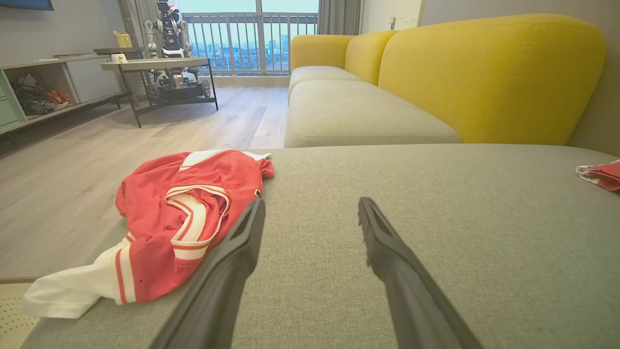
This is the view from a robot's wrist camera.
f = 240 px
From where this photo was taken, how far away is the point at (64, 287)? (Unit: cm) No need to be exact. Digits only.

20

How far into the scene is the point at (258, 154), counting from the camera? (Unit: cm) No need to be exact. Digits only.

52

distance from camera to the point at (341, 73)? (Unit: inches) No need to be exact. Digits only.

83

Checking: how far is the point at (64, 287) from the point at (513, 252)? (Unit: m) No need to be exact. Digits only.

0.46

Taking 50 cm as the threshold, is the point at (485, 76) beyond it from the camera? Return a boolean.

true

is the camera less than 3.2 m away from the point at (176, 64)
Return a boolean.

true

